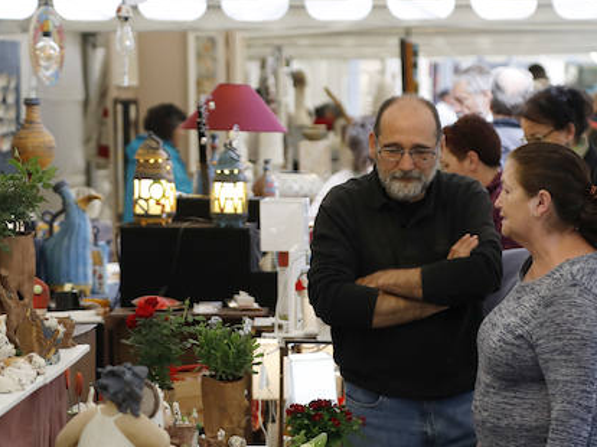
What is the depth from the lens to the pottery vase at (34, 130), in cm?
720.3
